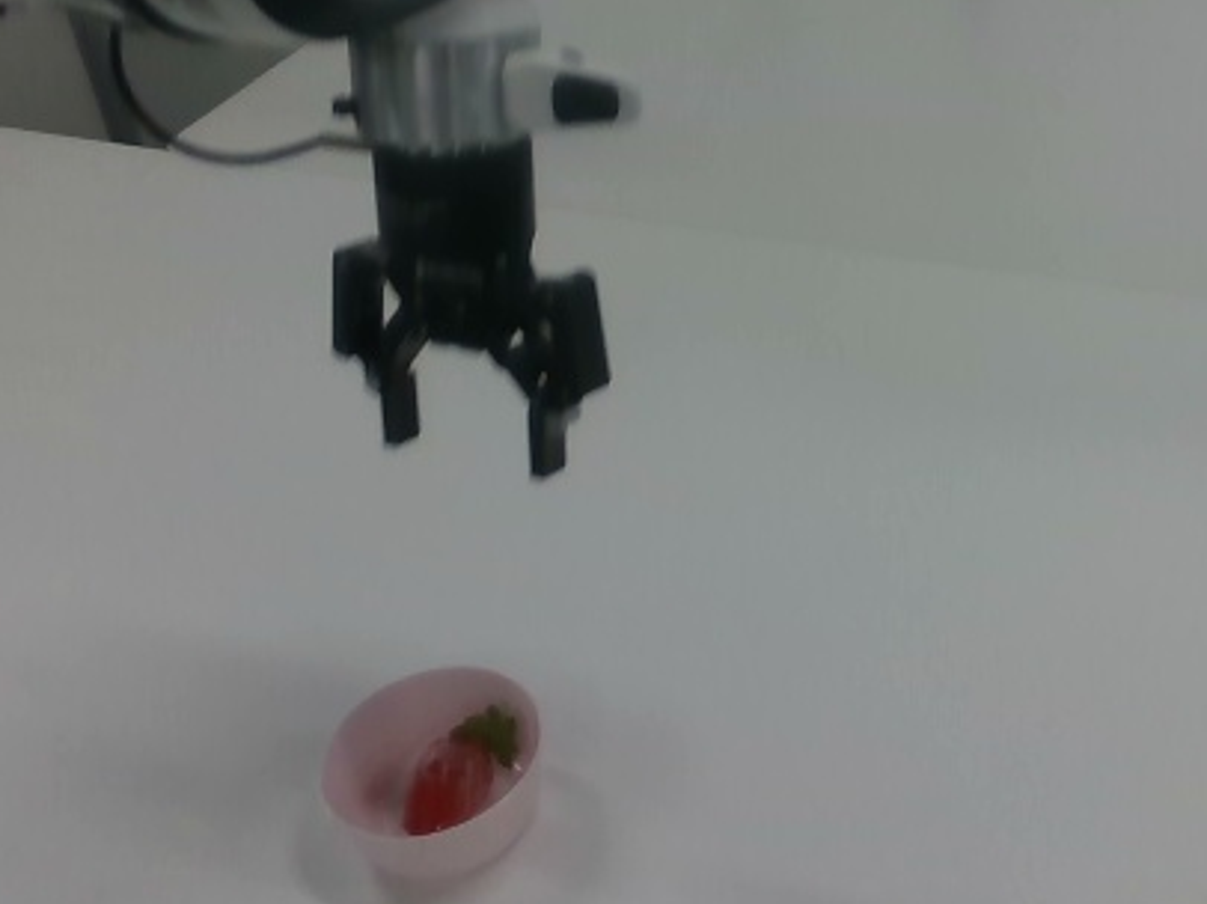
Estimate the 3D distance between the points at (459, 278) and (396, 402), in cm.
9.0
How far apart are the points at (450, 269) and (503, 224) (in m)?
0.042
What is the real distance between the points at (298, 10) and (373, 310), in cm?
23.2
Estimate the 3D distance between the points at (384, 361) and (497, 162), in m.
0.134
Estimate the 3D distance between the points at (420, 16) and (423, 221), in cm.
9.5
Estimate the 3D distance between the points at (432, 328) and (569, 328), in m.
0.082
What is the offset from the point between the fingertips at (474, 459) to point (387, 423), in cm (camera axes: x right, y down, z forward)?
-4.5, -1.7, 1.0
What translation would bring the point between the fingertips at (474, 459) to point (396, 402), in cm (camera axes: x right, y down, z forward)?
-4.0, -2.8, 1.1
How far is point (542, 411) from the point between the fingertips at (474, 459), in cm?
6.2
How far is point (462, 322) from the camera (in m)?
0.849
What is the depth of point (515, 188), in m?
0.832
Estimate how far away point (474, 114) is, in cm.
80.2
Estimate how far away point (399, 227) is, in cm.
82.9
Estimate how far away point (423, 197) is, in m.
0.818
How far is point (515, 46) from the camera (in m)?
0.806
